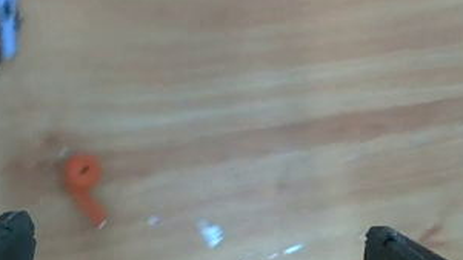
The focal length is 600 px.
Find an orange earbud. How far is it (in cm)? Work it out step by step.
Pixel: (83, 170)
Edge pixels: (80, 154), (86, 215)
Span in the image = sqrt((86 - 80)^2 + (215 - 154)^2) = 61 px
Physical span ≈ 2.7 cm
Depth = focal length * physical span / span in the image = 600 * 2.7 / 61 = 26.6 cm
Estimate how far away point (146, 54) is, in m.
0.277
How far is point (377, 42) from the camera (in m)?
0.305
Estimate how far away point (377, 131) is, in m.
0.304
